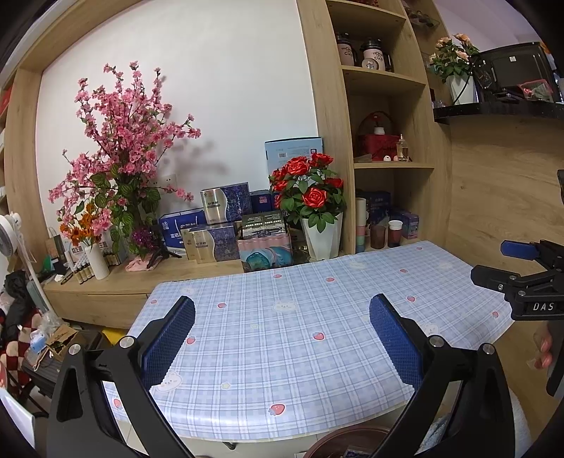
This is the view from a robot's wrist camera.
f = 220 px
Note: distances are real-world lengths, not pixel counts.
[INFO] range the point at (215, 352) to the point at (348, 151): 29.1 inches
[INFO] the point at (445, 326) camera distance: 15.6 inches
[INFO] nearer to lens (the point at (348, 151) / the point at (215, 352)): The point at (215, 352)
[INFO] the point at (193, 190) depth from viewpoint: 42.0 inches
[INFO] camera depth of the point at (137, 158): 27.9 inches
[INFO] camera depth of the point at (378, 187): 43.0 inches
